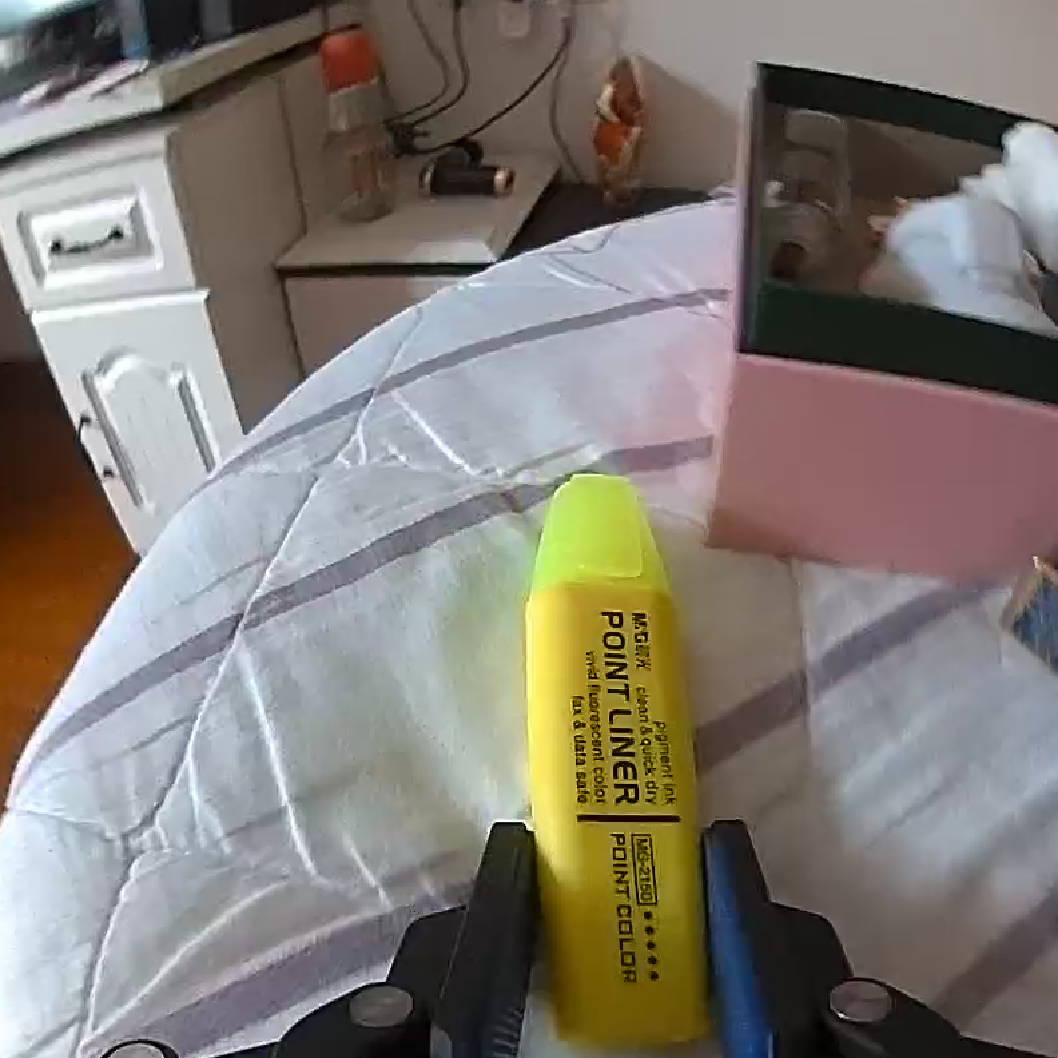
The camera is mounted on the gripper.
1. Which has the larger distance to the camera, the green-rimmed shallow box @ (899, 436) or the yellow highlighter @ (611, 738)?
Farther: the green-rimmed shallow box
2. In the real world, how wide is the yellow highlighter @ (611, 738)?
Something like 2.3 cm.
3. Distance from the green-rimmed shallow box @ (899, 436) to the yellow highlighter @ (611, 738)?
The distance is about 7.7 cm.
